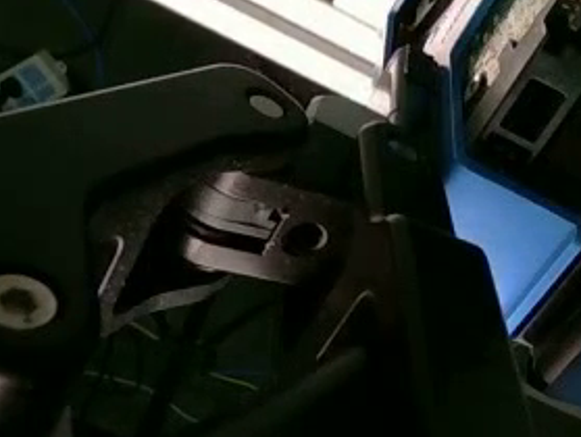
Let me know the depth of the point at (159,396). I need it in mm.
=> It's roughly 1631 mm from the lens.
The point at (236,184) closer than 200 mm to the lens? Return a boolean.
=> true
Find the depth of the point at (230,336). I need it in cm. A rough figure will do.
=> It's 144 cm away.
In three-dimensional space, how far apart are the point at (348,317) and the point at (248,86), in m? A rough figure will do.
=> Approximately 0.04 m.
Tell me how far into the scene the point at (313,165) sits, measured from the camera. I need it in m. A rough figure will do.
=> Roughly 0.12 m from the viewpoint.
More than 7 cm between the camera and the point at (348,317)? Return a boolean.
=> true
